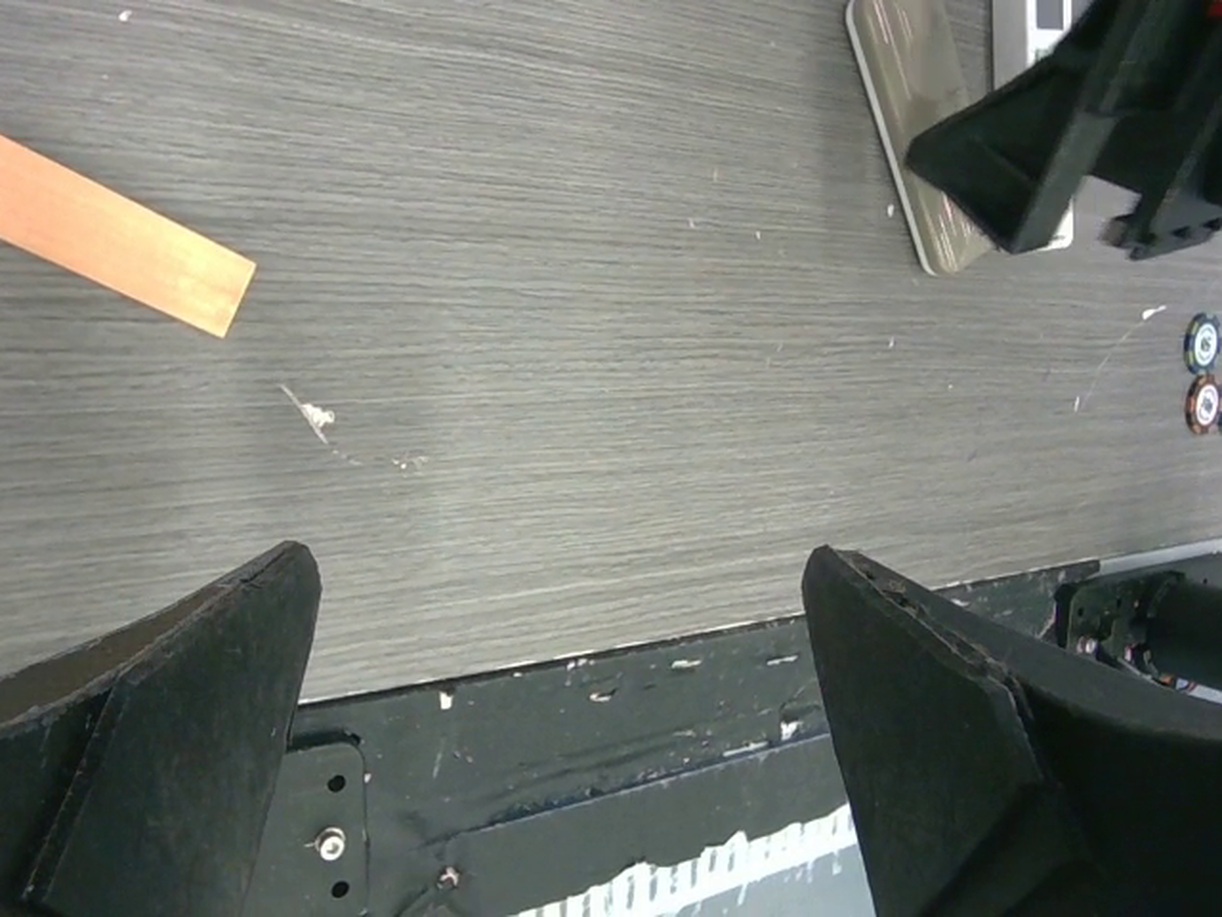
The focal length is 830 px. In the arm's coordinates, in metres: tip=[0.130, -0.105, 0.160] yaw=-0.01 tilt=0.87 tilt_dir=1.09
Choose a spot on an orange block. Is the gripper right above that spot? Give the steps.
Orange block: at (14, 195)
Where the gripper would land: (366, 463)
Gap right in the picture ≈ -0.095 m
Gap up in the picture ≈ 0.080 m
Picture right, in the arm's axes = (cos(yaw), sin(yaw)) = (cos(-0.01), sin(-0.01)) = (1.000, -0.010)
Picture up, in the arm's axes = (-sin(yaw), cos(yaw)) = (0.010, 1.000)
Move = gap right * picture right + gap up * picture up = -0.095 * (1.000, -0.010) + 0.080 * (0.010, 1.000) = (-0.094, 0.081) m
Goal = tip + move = (0.130, -0.105) + (-0.094, 0.081) = (0.036, -0.024) m
Distance to move = sqrt((-0.094)^2 + 0.081^2) = 0.124 m
Lined up (within 0.02 m)? 0.124 >= 0.02, so no
